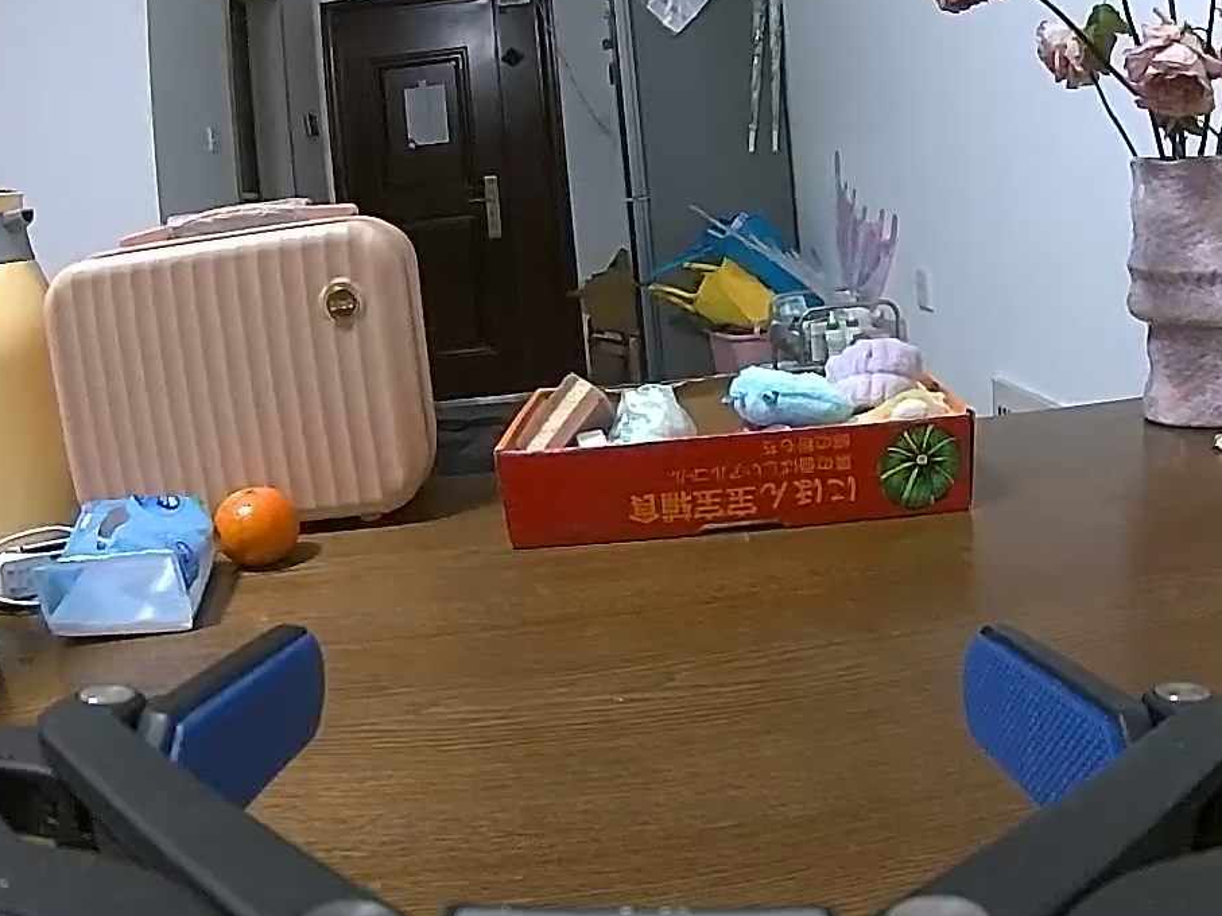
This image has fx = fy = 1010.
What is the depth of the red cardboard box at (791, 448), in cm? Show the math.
Real span ≈ 33.0 cm
Opposite edges: (498, 473), (973, 434)
Span in pixels = √((973 - 498)² + (473 - 434)²) = 477 px
Depth = focal length × real span / span in pixels = 1010 × 33.0 / 477 = 69.9 cm
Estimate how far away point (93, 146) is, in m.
2.690
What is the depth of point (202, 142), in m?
3.163
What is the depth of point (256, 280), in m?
0.728
